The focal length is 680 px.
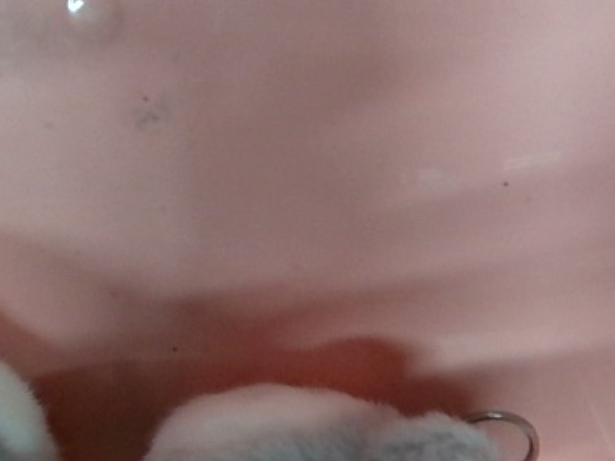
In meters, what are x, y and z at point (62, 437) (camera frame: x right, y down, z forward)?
(-0.061, 0.052, 0.171)

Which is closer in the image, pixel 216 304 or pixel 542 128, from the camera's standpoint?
pixel 542 128

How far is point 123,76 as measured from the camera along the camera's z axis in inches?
4.83

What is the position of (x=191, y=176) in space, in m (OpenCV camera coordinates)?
(-0.022, -0.011, 0.132)

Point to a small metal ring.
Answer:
(507,437)

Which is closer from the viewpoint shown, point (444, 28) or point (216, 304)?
point (444, 28)

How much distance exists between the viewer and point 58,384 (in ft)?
0.530

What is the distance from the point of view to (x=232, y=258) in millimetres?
141

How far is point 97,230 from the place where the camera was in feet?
0.458

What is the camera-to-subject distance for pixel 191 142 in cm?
12.8

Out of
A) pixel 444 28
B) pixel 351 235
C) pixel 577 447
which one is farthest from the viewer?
pixel 577 447

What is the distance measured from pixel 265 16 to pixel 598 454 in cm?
12.8

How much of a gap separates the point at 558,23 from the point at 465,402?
0.087 m

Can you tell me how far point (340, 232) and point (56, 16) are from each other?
0.065 meters

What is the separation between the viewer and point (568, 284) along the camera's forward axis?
13.8 centimetres

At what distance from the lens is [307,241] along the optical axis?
13.7cm

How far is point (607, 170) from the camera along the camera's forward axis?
0.125 m

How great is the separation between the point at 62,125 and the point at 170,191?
0.077 feet
